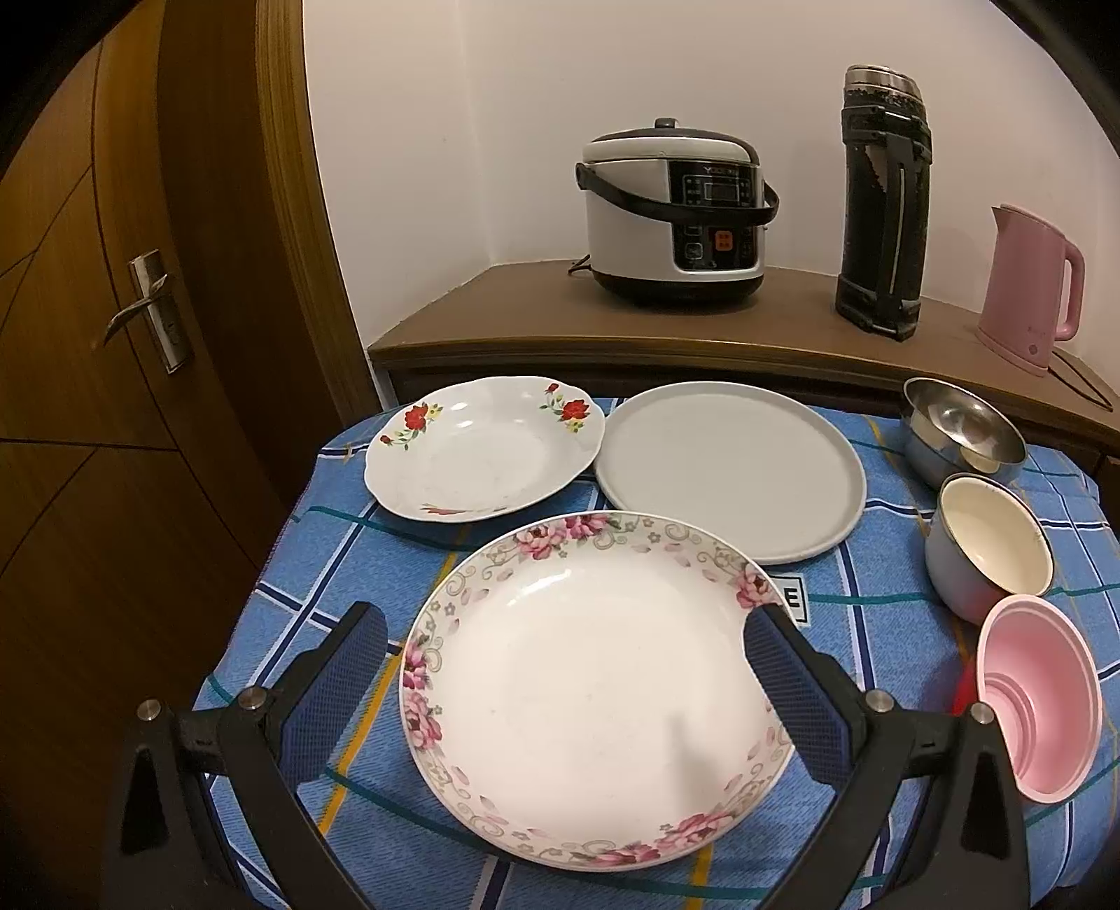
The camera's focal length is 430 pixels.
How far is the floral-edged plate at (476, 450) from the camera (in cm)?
30.6
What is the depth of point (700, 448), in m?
0.30
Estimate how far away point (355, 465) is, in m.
0.33
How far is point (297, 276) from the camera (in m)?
0.32
